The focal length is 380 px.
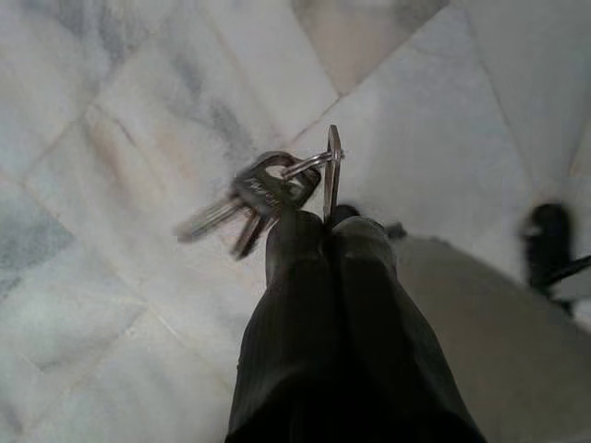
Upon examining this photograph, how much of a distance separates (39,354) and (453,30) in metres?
0.91

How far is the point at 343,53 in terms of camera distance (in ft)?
1.95

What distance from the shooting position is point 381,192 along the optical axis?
614 mm

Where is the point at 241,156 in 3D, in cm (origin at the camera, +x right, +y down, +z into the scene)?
(-9.3, -10.3, 61.6)

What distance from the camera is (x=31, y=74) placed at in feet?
2.01

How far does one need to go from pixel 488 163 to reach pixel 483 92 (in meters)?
0.11

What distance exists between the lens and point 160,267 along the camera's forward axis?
647mm

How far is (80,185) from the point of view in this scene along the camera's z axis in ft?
2.08

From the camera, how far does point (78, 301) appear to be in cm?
66.1

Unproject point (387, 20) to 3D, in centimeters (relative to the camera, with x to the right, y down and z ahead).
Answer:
(14.1, -31.3, 58.8)

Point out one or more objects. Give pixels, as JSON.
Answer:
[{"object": "keys", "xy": [254, 195]}]

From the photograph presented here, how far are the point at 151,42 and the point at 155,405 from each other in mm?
635

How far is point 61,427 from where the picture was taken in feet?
2.30

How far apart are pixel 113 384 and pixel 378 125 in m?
0.66

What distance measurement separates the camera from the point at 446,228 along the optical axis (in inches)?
24.27
